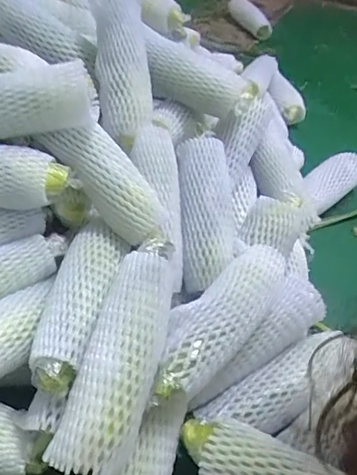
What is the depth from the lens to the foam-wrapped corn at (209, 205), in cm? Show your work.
Edge pixels: (195, 137), (203, 291)
True size across the line of sight ≈ 21.1 cm
Size in the image = √((203 − 195)² + (291 − 137)²) = 154 px
Focal length ≈ 440 px
Distance = focal length × true size / size in the image = 440 × 21.1 / 154 = 60.3 cm
